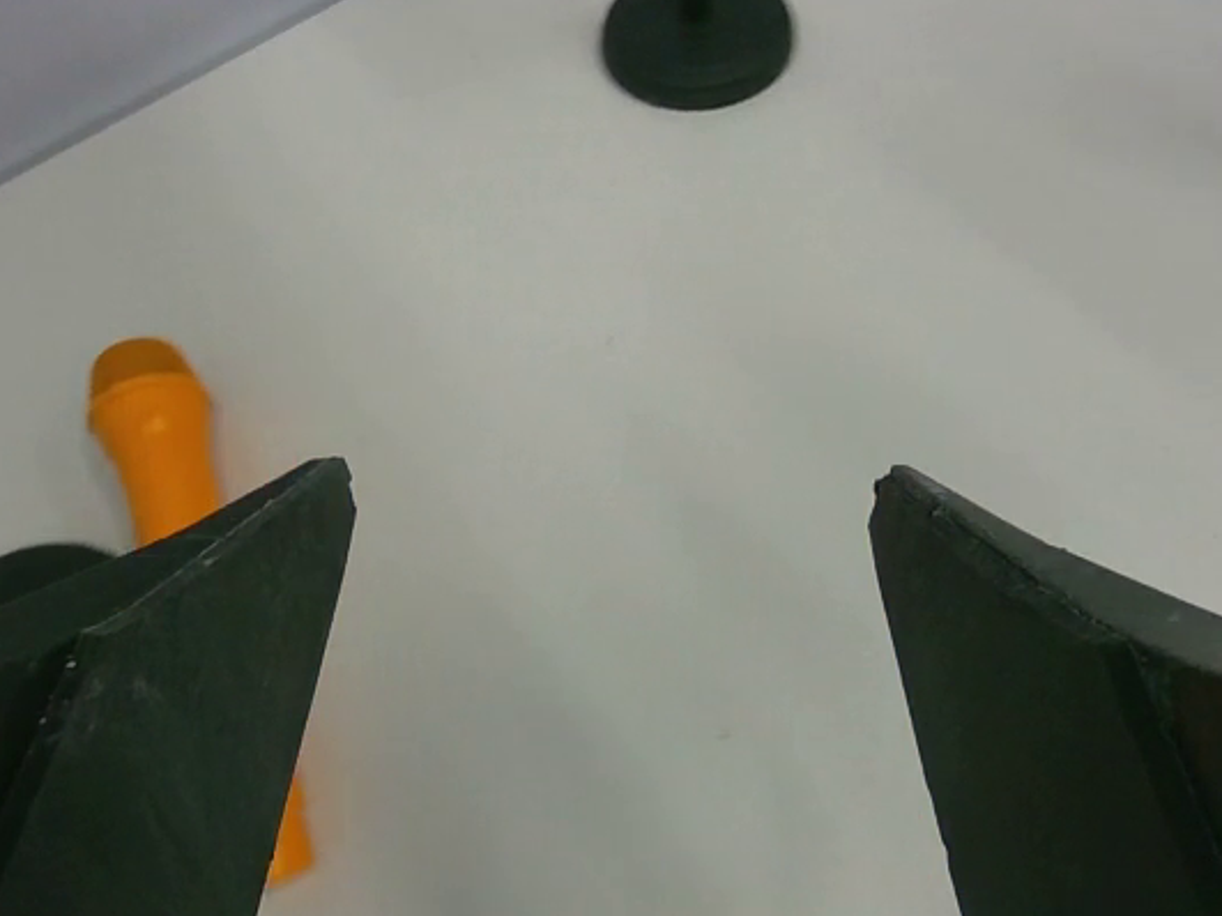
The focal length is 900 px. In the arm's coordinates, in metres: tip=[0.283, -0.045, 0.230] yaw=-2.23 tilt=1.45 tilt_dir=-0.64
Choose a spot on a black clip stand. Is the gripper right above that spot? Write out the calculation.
Black clip stand: pixel (696, 37)
Going straight down, the gripper lands at: (689, 743)
Gap right in the image ≈ 0.021 m
Gap up in the image ≈ 0.357 m
Image right, in the arm's axes = (cos(yaw), sin(yaw)) = (cos(-2.23), sin(-2.23)) = (-0.612, -0.790)
Image up, in the arm's axes = (-sin(yaw), cos(yaw)) = (0.790, -0.612)
Move = gap right × image right + gap up × image up = 0.021 × (-0.612, -0.790) + 0.357 × (0.790, -0.612) = (0.269, -0.235) m
New position = tip + move = (0.283, -0.045) + (0.269, -0.235) = (0.552, -0.280) m
Distance to move = √(0.269² + (-0.235)²) = 0.357 m
Lined up (within 0.02 m)? 0.357 ≥ 0.02, so no
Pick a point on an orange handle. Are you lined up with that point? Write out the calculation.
Orange handle: pixel (150, 401)
Going straight down, the gripper lands at: (689, 743)
Gap right in the image ≈ -0.219 m
Gap up in the image ≈ 0.129 m
Image right, in the arm's axes = (cos(yaw), sin(yaw)) = (cos(-2.23), sin(-2.23)) = (-0.612, -0.790)
Image up, in the arm's axes = (-sin(yaw), cos(yaw)) = (0.790, -0.612)
Move = gap right × image right + gap up × image up = -0.219 × (-0.612, -0.790) + 0.129 × (0.790, -0.612) = (0.236, 0.094) m
New position = tip + move = (0.283, -0.045) + (0.236, 0.094) = (0.519, 0.049) m
Distance to move = √(0.236² + 0.094²) = 0.254 m
Lined up (within 0.02 m)? 0.254 ≥ 0.02, so no
